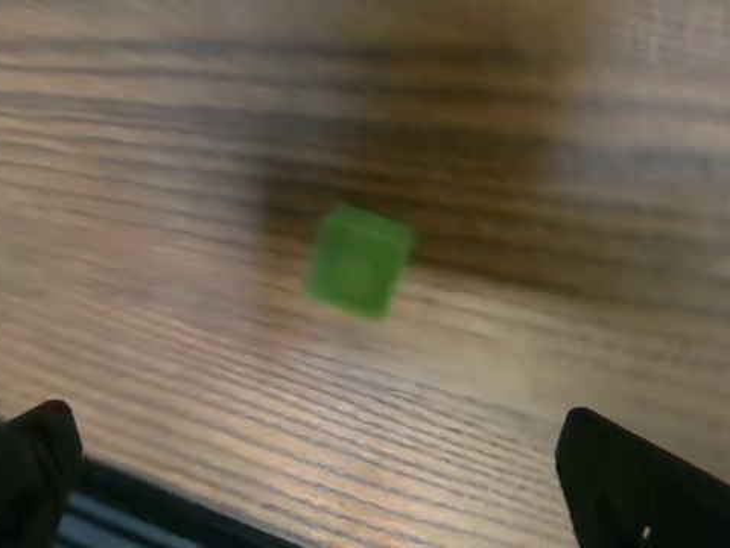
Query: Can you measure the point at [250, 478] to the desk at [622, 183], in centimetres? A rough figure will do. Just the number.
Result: 17
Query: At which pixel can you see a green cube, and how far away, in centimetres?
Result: [359, 264], 14 centimetres
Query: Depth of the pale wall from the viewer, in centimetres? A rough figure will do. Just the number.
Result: no pale wall visible
